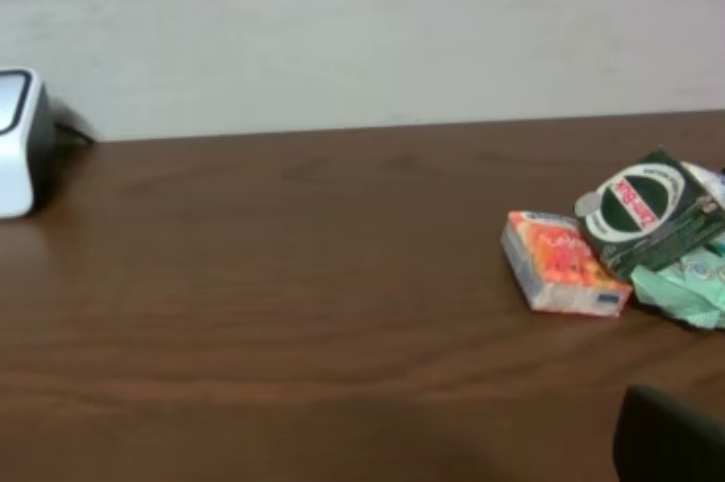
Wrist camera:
What's the snack bag located at (565, 280)'s width? Don't use digits.
Answer: five centimetres
Sanity check: how long is the snack bag located at (565, 280) really? Don't use digits.
Answer: eight centimetres
